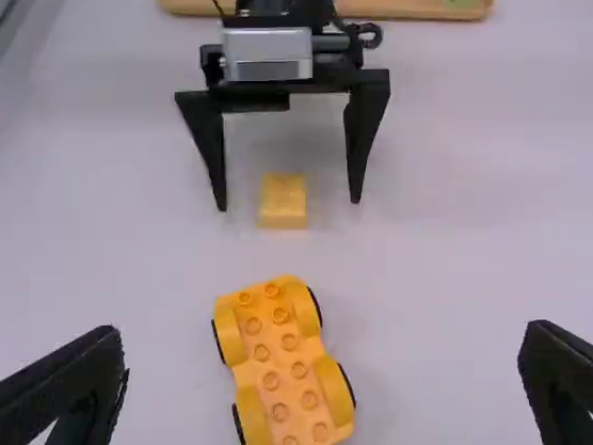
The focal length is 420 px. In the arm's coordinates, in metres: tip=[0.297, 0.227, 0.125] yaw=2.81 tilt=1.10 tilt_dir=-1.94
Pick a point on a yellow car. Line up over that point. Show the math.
Yellow car: pixel (294, 392)
Going straight down, the gripper lands at: (304, 433)
Gap right in the picture ≈ -0.005 m
Gap up in the picture ≈ 0.020 m
Picture right, in the arm's axes = (cos(yaw), sin(yaw)) = (cos(2.81), sin(2.81)) = (-0.946, 0.326)
Picture up, in the arm's axes = (-sin(yaw), cos(yaw)) = (-0.326, -0.946)
Move = gap right × picture right + gap up × picture up = -0.005 × (-0.946, 0.326) + 0.020 × (-0.326, -0.946) = (-0.002, -0.021) m
Goal = tip + move = (0.297, 0.227) + (-0.002, -0.021) = (0.295, 0.206) m
Distance to move = √((-0.002)² + (-0.021)²) = 0.021 m
Lined up before the move (within 0.02 m)? 0.021 ≥ 0.02, so no
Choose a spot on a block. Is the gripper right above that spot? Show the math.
Block: pixel (283, 210)
Going straight down, the gripper lands at: (304, 433)
Gap right in the picture ≈ -0.017 m
Gap up in the picture ≈ 0.136 m
Picture right, in the arm's axes = (cos(yaw), sin(yaw)) = (cos(2.81), sin(2.81)) = (-0.946, 0.326)
Picture up, in the arm's axes = (-sin(yaw), cos(yaw)) = (-0.326, -0.946)
Move = gap right × picture right + gap up × picture up = -0.017 × (-0.946, 0.326) + 0.136 × (-0.326, -0.946) = (-0.028, -0.134) m
Goal = tip + move = (0.297, 0.227) + (-0.028, -0.134) = (0.269, 0.093) m
Distance to move = √((-0.028)² + (-0.134)²) = 0.137 m
Lined up (within 0.02 m)? 0.137 ≥ 0.02, so no
